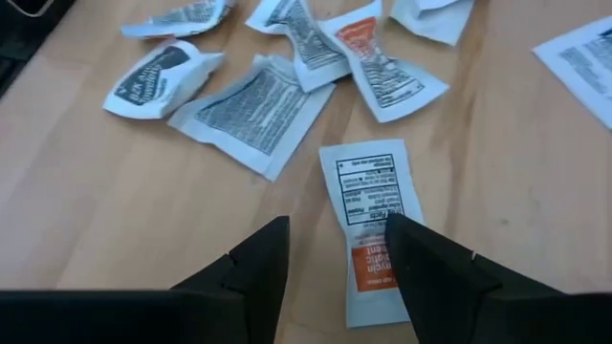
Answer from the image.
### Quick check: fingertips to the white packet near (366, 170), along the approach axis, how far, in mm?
17

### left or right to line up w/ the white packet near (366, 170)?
right

